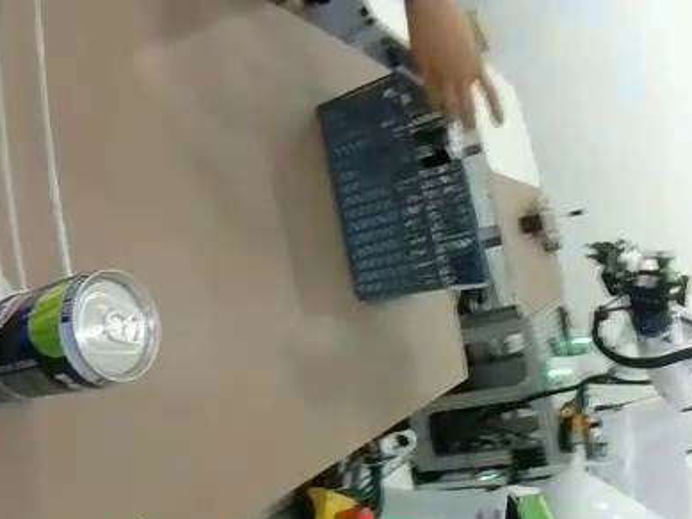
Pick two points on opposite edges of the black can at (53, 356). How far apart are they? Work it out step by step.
Physical size ≈ 5.2 cm
Endpoints: (40, 289), (61, 394)
Apparent size = √((61 - 40)² + (394 - 289)²) = 107 px
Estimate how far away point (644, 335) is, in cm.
97.3
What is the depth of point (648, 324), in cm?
95.9
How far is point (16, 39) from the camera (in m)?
0.425
